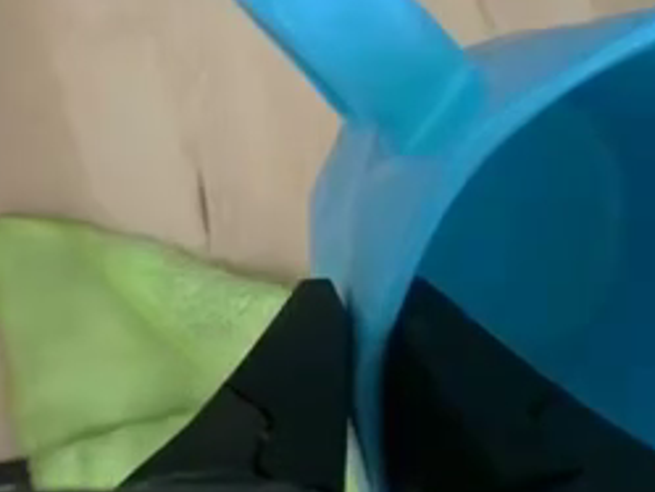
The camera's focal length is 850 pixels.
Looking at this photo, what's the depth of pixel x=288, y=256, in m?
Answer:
0.377
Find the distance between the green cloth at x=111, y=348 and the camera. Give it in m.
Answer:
0.374
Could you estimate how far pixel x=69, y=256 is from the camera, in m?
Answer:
0.369
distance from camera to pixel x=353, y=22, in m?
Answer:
0.098
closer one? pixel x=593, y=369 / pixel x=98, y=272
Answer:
pixel x=593, y=369
